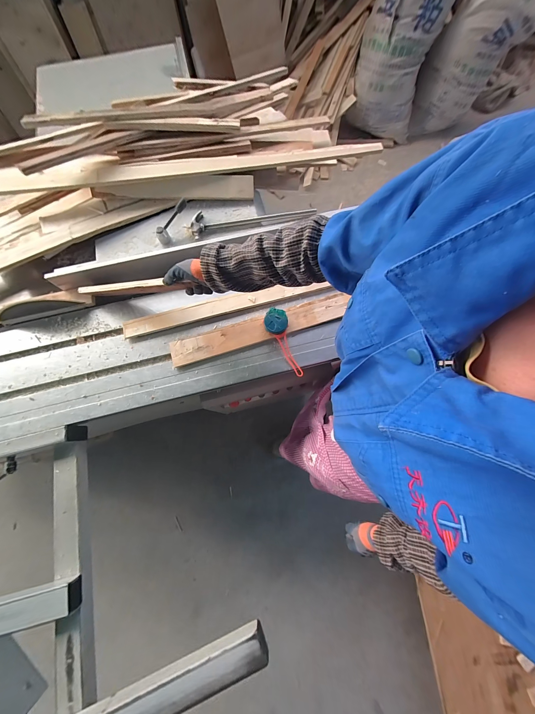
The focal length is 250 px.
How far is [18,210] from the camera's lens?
2.391 ft

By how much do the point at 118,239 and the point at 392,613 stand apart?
1.819 m

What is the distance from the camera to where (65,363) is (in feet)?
2.180

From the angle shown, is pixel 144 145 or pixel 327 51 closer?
pixel 144 145

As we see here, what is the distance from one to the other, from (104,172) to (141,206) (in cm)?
10.9

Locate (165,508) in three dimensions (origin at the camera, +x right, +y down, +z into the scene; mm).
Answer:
(-524, 778, 1268)

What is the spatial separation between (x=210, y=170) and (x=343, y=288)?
22.43 inches

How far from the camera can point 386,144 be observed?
1989 millimetres

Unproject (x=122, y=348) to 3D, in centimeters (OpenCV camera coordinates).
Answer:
(-39.6, -2.2, 67.0)

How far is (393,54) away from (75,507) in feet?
10.060

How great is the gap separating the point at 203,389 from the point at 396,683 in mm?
1567

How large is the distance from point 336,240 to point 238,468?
125.8 centimetres

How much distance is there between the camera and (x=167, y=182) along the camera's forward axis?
0.696 metres

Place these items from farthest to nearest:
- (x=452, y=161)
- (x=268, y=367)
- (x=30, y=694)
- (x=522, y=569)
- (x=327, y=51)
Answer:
(x=327, y=51), (x=30, y=694), (x=268, y=367), (x=452, y=161), (x=522, y=569)

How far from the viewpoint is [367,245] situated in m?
0.317

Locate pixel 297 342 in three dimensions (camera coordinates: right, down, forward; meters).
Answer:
(0.082, -0.041, 0.670)

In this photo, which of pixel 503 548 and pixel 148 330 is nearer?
pixel 503 548

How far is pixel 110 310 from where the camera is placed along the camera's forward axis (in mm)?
697

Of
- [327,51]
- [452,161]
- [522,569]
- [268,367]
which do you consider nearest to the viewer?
[522,569]

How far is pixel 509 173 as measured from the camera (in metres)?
0.177

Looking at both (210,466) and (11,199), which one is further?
(210,466)

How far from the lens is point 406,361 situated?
21.7cm

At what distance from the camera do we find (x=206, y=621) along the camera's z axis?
1175 mm
